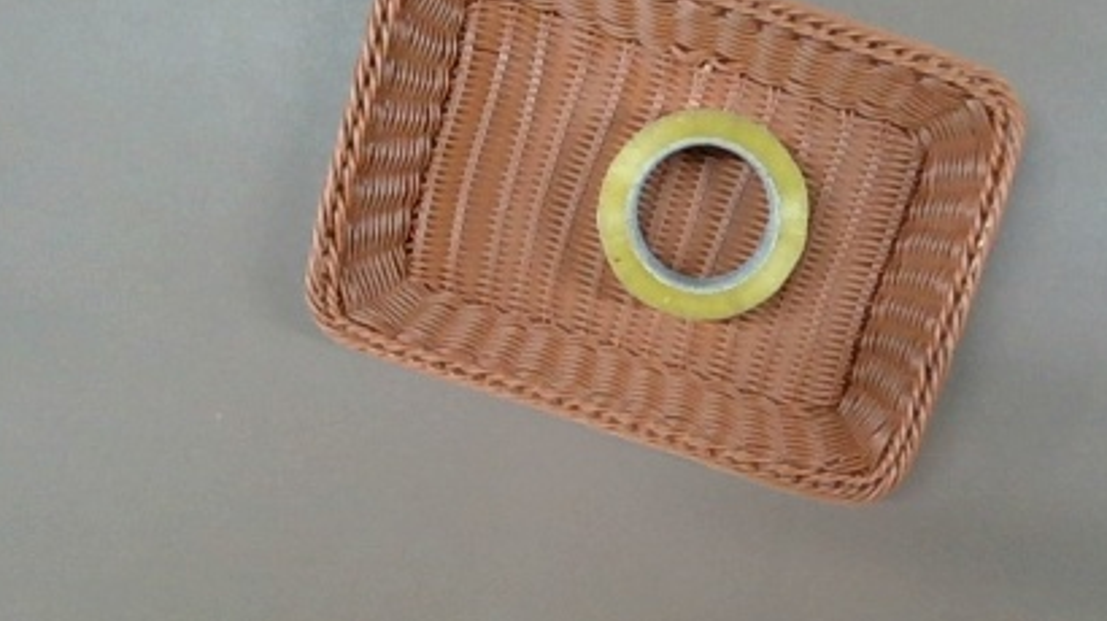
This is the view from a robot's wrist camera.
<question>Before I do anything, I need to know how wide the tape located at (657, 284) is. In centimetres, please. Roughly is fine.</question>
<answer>Roughly 11 centimetres.</answer>
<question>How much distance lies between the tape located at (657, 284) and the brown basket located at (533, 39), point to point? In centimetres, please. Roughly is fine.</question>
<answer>Looks like 16 centimetres.</answer>
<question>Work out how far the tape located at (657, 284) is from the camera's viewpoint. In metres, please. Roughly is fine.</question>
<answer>Somewhere near 0.57 metres.</answer>
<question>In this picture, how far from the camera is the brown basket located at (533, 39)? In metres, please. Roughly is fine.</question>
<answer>Its depth is about 0.60 metres.</answer>
